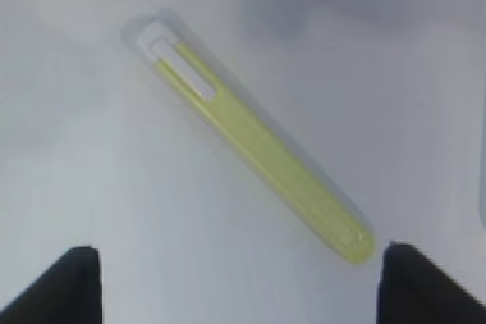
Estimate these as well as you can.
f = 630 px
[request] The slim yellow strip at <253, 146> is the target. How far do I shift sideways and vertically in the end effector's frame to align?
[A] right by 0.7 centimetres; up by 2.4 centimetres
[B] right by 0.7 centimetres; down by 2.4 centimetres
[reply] B
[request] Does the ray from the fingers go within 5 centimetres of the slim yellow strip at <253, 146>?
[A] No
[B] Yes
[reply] B
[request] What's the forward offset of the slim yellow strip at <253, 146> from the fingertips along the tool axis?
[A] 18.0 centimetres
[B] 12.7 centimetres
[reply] B
